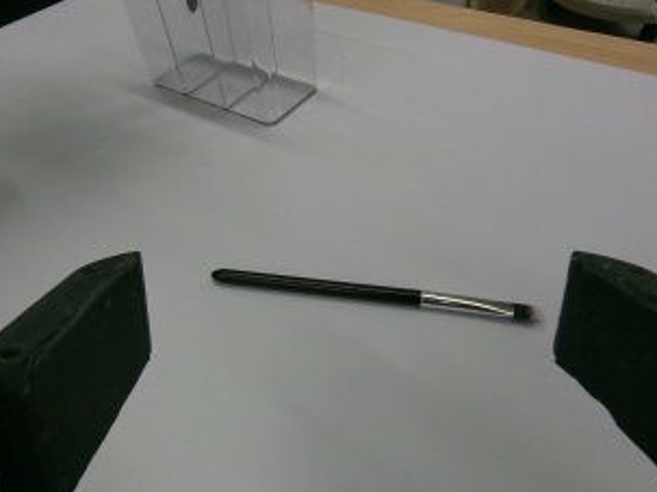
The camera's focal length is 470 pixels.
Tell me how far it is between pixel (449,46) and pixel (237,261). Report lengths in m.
0.26 m.
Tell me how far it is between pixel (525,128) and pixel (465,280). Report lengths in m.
0.13 m.
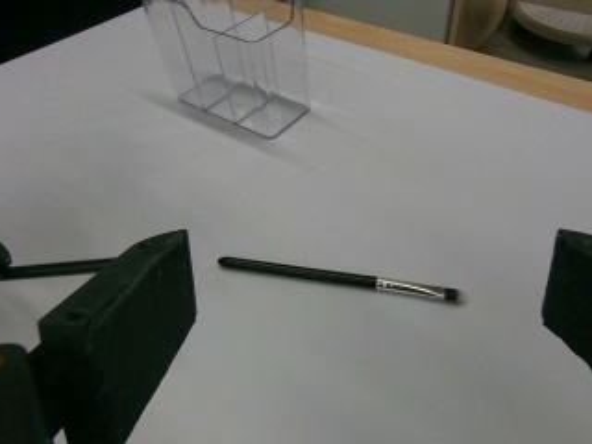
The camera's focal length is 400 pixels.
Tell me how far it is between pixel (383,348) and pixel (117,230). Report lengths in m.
0.20 m.
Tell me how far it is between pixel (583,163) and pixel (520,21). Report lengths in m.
1.70 m.
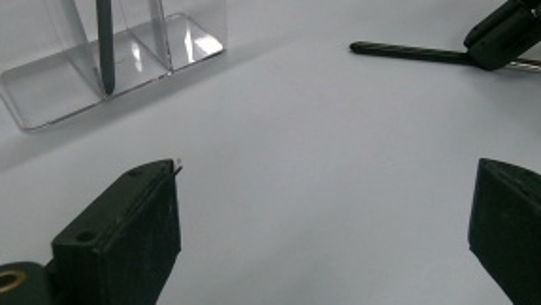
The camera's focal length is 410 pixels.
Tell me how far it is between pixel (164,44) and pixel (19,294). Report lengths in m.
0.19 m.
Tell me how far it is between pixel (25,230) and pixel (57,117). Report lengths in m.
0.07 m.
